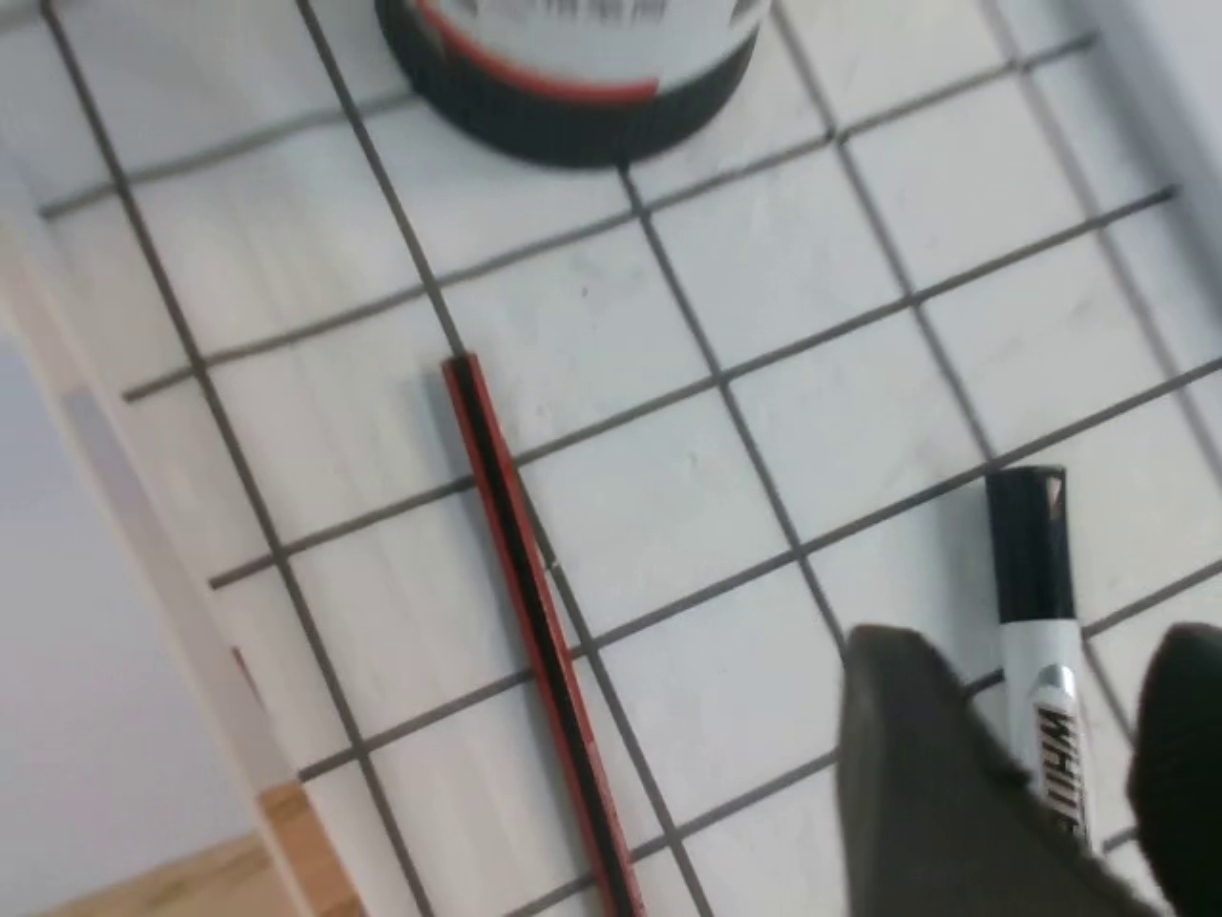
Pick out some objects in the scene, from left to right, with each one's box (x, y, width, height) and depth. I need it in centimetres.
red and black stick: [443, 355, 202, 562]; 22.4 cm
whiteboard marker: [985, 466, 113, 384]; 23.7 cm

